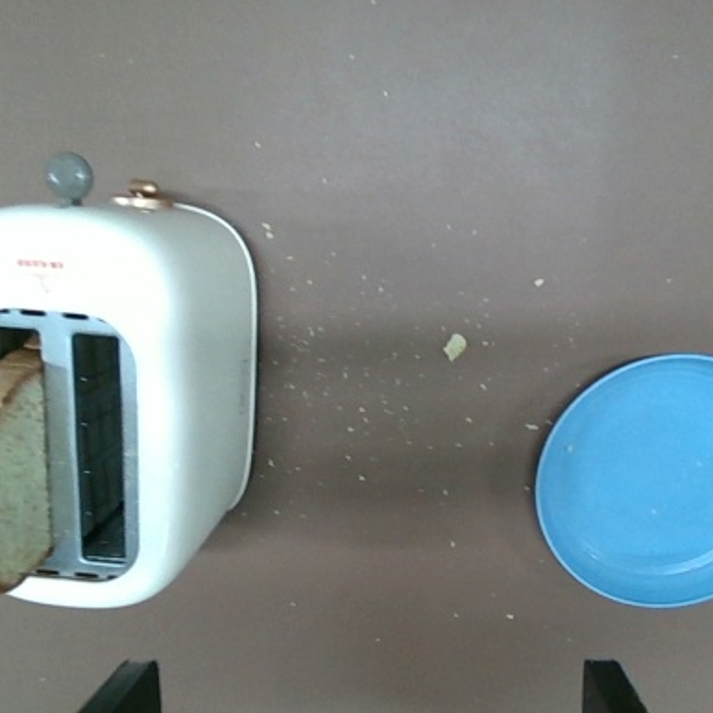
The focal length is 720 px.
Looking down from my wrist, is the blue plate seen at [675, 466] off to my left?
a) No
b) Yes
a)
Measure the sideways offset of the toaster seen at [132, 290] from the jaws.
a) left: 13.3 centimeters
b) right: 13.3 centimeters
a)
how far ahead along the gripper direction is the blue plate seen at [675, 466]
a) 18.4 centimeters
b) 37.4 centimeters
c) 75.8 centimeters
b)
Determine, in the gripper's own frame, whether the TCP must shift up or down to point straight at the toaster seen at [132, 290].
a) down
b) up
b)
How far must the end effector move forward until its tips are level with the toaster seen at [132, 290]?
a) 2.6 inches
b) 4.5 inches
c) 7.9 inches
c)
